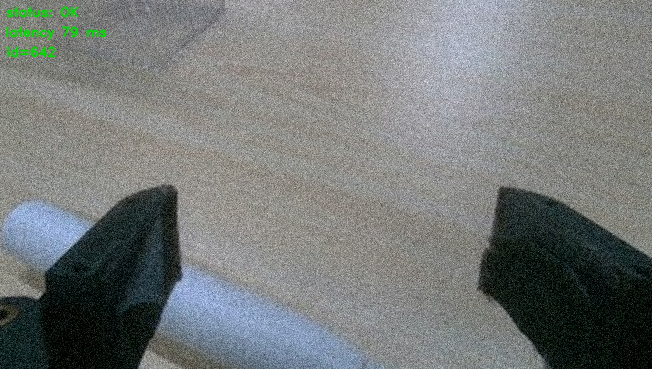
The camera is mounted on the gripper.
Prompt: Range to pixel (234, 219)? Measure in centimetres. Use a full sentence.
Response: Looking through the camera, pixel (234, 219) is about 19.4 cm away.

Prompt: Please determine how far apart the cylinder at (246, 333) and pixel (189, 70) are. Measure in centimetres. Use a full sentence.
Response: The distance separating the cylinder at (246, 333) and pixel (189, 70) is roughly 18.1 cm.

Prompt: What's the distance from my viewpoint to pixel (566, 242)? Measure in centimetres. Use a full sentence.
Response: From the viewpoint of this photo, pixel (566, 242) is 7.8 cm away.

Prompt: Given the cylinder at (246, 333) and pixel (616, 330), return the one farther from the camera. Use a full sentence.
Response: Out of the cylinder at (246, 333) and pixel (616, 330), the one further from the camera is the cylinder at (246, 333).

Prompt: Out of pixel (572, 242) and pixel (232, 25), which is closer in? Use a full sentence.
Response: Of pixel (232, 25) and pixel (572, 242), the one nearer the lens is pixel (572, 242).

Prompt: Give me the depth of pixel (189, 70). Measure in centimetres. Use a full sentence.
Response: The camera's distance to pixel (189, 70) comes out to 26.7 cm.

